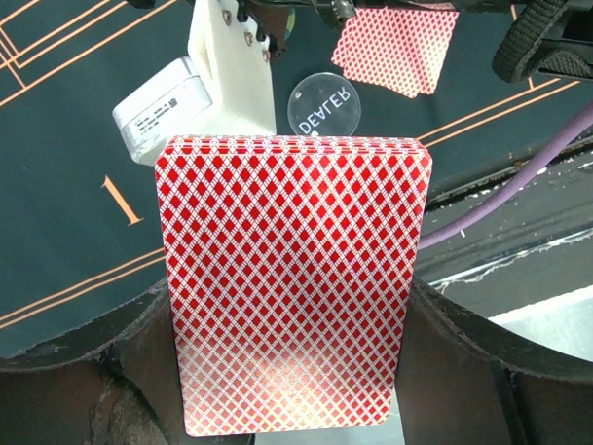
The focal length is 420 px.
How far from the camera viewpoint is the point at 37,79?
29.2 cm

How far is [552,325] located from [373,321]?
329 millimetres

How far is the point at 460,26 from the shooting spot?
26.4 centimetres

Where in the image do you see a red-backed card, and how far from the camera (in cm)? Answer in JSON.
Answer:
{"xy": [393, 47], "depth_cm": 27.1}

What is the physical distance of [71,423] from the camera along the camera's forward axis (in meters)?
0.058

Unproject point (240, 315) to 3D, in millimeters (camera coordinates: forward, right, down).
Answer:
(109, -14, 24)

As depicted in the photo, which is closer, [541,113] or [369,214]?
[369,214]

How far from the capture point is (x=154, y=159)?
0.173 m

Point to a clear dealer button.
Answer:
[323, 103]

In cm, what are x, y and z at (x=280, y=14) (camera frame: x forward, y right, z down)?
(21.4, -0.8, -10.6)

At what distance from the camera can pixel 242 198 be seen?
0.314 feet

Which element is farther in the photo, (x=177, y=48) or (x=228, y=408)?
(x=177, y=48)

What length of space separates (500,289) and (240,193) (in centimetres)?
31.9

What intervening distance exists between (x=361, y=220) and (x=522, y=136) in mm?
247

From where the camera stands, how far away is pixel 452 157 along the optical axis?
11.90 inches

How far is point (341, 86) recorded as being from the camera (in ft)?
0.929

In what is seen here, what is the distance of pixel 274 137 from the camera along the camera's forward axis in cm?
9.8

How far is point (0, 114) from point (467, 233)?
0.363 m
